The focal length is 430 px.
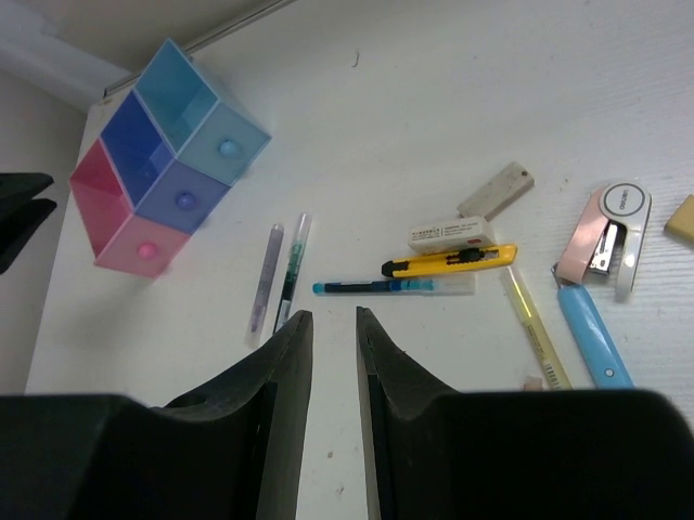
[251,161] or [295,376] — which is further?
[251,161]

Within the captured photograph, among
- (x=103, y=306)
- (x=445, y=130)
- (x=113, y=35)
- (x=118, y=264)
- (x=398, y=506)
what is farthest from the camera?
(x=113, y=35)

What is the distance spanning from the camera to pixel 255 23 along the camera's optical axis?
21.27 inches

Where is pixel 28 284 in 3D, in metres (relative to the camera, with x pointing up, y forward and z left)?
(-0.034, 0.679, 0.514)

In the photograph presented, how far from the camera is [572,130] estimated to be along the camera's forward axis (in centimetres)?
30.3

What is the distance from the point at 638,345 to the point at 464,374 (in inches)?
4.22

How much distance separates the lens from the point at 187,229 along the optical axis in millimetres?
488

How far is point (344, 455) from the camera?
1.091 feet

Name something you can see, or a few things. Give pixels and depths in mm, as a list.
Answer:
- yellow cutter [450,261]: 316 mm
- pale-yellow stick [537,341]: 275 mm
- light-blue stick [595,337]: 257 mm
- dark pen [369,286]: 347 mm

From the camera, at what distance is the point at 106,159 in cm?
54.6

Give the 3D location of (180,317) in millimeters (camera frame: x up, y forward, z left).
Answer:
(-61, 474, 187)

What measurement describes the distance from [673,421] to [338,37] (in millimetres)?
490

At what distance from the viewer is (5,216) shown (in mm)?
331

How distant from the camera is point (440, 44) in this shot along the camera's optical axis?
0.379m

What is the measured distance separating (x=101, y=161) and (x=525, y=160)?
19.93 inches

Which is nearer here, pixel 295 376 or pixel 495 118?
pixel 295 376

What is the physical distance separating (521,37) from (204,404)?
1.236 feet

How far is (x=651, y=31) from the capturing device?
0.291 meters
